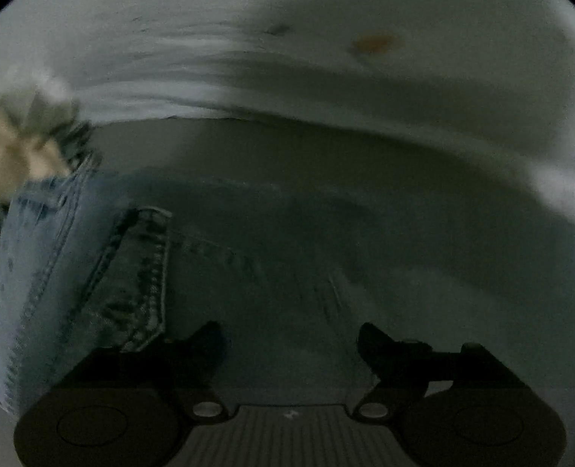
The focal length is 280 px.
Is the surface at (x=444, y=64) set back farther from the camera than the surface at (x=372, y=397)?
Yes
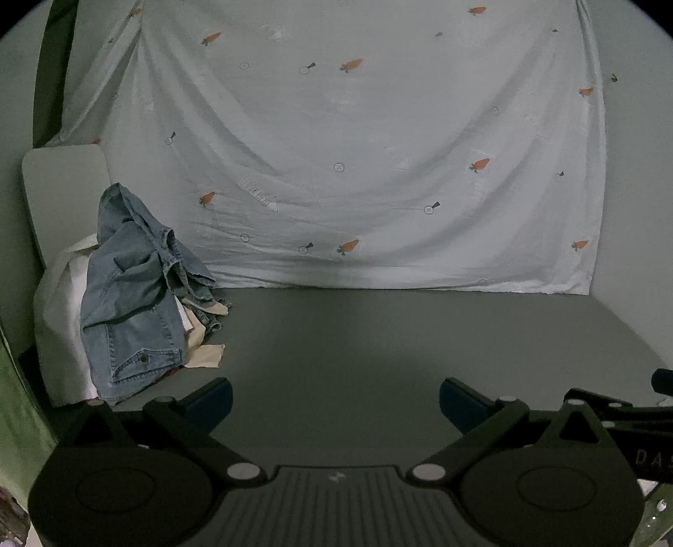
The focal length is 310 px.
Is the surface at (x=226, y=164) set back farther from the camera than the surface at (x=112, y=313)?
Yes
